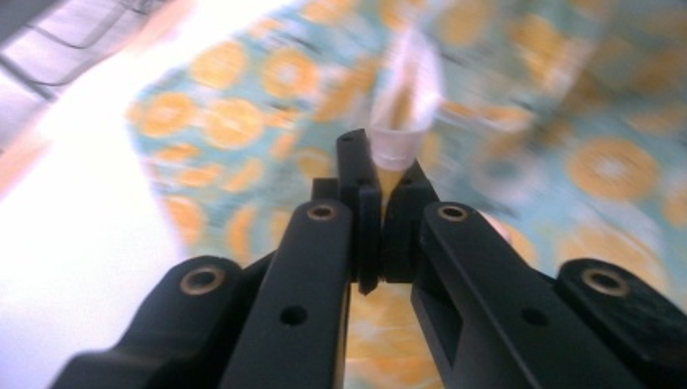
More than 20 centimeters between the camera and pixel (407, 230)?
no
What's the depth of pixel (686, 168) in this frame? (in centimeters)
20.2 centimeters
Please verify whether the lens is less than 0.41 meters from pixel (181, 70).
yes
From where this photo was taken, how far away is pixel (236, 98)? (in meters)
0.301 meters
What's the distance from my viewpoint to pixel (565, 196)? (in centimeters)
21.0 centimeters
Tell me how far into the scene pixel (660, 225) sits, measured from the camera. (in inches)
7.6 inches
